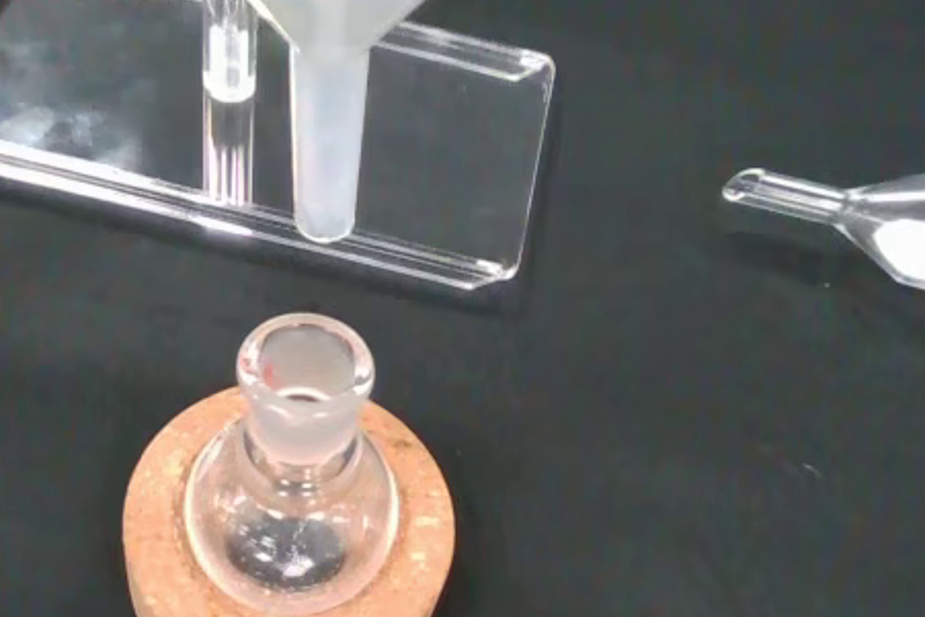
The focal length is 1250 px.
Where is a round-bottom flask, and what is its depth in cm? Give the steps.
Pixel: (292, 499)
Endpoints: (188, 485), (375, 450)
Size in the image = √((375 - 188)² + (485 - 450)²) = 190 px
Real size ≈ 4.5 cm
Distance from the camera = focal length × real size / size in the image = 1250 × 4.5 / 190 = 29.6 cm
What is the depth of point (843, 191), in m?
0.400
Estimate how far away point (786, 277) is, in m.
0.397
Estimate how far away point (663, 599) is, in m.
0.335
